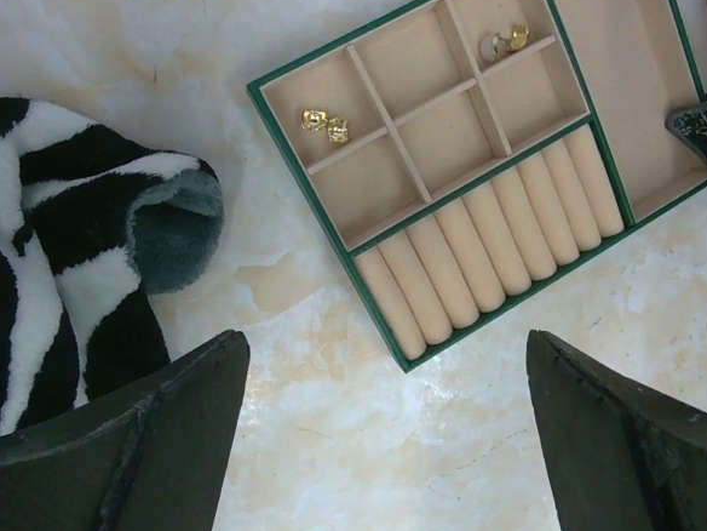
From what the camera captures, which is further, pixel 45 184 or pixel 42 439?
pixel 45 184

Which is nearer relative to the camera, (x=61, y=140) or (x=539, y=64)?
(x=61, y=140)

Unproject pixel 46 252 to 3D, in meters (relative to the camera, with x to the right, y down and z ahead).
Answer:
(-0.114, -0.005, 0.201)

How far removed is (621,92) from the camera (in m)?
0.284

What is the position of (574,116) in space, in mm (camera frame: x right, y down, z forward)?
(115, -77, 266)

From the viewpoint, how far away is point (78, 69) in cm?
23.5

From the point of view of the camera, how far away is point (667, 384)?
0.325 meters

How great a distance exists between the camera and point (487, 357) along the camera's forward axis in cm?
29.6

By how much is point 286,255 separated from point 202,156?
0.061m

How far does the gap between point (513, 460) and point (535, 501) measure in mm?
35

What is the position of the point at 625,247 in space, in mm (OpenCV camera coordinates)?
(162, -11, 302)

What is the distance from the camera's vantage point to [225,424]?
0.131 meters

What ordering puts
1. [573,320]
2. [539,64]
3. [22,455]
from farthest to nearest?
[573,320] → [539,64] → [22,455]

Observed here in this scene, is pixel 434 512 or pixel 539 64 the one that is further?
pixel 434 512

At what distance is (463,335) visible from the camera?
26.7cm

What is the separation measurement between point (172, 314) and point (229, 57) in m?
0.124

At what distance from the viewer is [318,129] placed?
25.6 cm

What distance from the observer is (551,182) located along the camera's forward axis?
264mm

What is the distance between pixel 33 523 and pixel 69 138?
186 millimetres

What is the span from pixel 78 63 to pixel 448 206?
0.178 meters

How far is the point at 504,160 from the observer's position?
10.19 inches

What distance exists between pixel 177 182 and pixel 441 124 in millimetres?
133

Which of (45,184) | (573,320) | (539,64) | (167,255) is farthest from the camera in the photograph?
(573,320)
